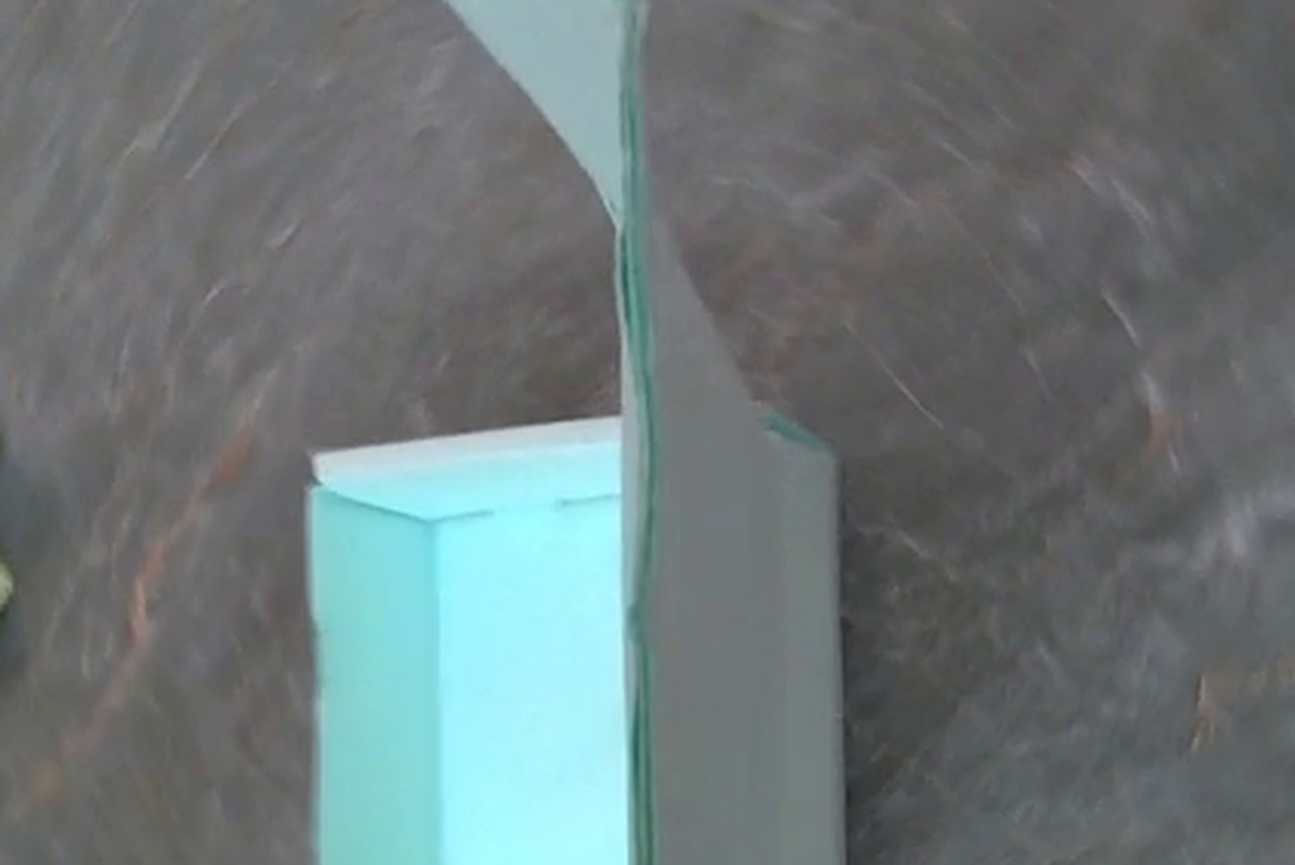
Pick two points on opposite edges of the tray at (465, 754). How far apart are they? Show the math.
Real size ≈ 11.1 cm
Edge pixels: (320, 541), (835, 538)
Size in the image = √((835 - 320)² + (541 - 538)²) = 515 px
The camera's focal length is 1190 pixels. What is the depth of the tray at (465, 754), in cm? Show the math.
Distance from the camera = focal length · real size / size in the image = 1190 · 11.1 / 515 = 25.6 cm
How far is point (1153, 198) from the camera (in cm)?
22.1
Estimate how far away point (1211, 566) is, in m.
0.22
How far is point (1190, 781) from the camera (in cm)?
22.2
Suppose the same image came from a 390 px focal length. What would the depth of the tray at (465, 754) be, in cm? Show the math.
Distance from the camera = focal length · real size / size in the image = 390 · 11.1 / 515 = 8.4 cm
